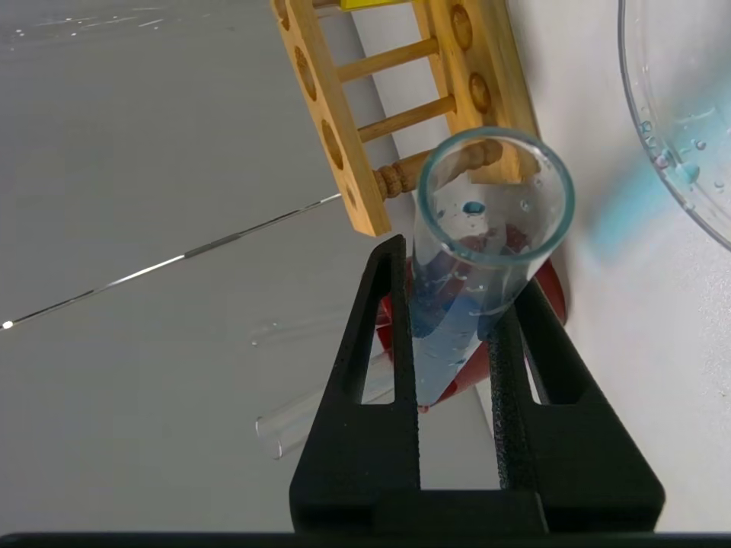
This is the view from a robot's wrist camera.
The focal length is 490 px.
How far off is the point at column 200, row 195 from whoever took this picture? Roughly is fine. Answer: 0.40 metres
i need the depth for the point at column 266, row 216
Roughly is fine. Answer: 0.42 metres
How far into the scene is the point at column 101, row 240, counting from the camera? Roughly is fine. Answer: 0.39 metres
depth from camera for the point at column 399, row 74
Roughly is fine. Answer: 0.35 metres
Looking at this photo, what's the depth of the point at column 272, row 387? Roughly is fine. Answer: 0.45 metres
